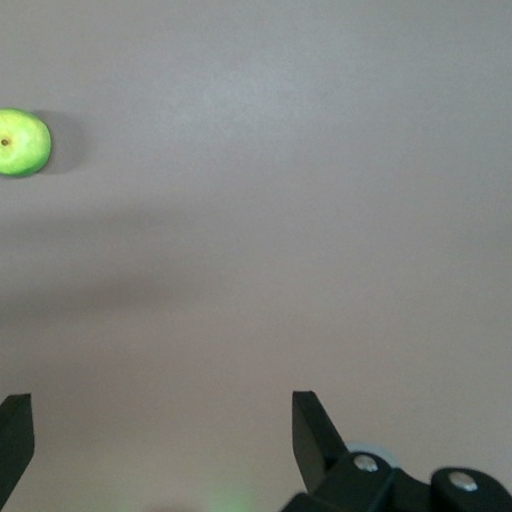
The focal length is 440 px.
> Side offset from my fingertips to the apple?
Left by 18.5 centimeters.
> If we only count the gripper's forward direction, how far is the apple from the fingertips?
34.7 centimeters.
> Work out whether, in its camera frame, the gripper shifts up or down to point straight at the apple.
Up.
